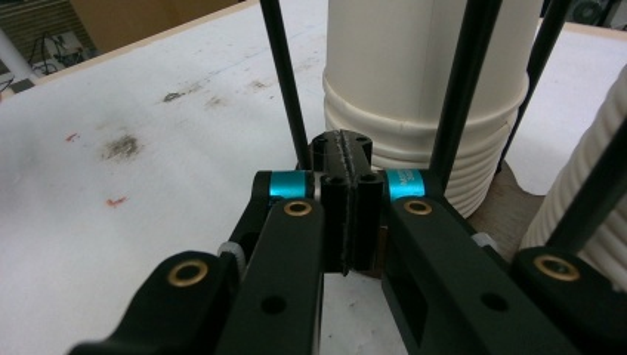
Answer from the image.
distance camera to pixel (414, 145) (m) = 0.10
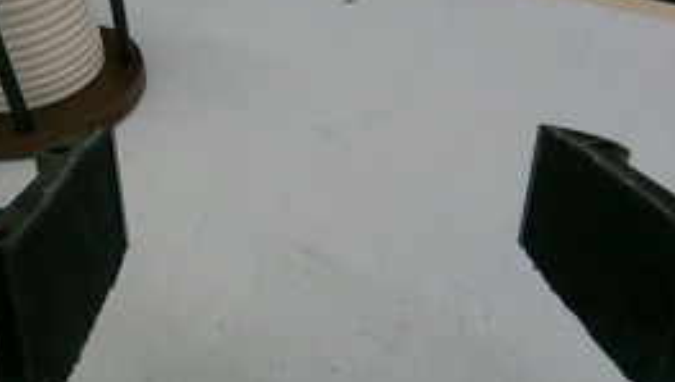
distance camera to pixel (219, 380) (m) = 0.17
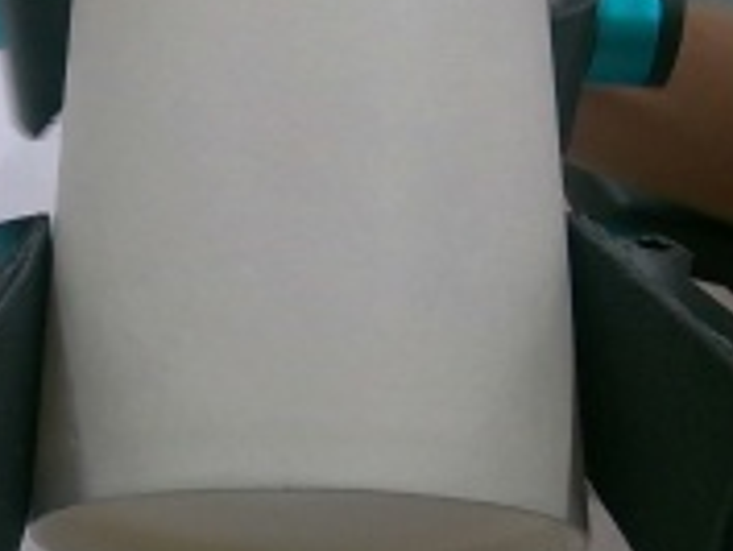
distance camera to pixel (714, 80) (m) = 0.32
